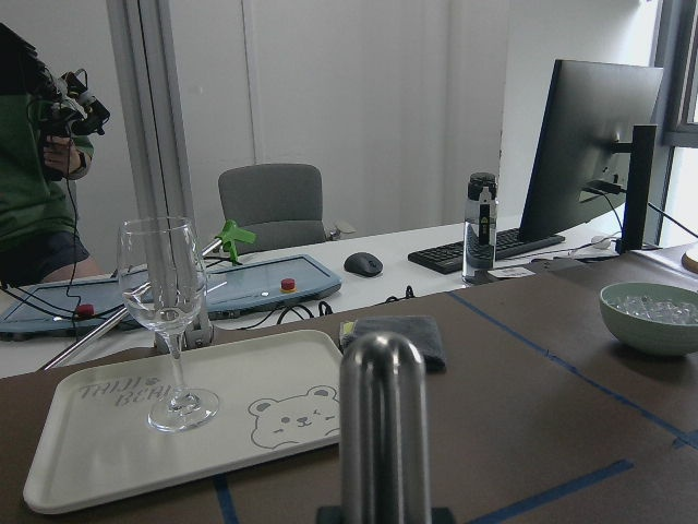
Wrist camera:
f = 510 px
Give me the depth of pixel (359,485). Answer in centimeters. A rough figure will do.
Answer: I'd say 11 cm.
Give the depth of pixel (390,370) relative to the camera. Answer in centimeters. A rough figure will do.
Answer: That's 11 cm.
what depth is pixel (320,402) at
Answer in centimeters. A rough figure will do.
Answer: Roughly 52 cm.
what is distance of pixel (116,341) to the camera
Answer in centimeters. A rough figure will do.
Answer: Roughly 90 cm.
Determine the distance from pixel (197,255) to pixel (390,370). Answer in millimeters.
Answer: ~394 mm
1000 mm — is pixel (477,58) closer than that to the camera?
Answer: nope
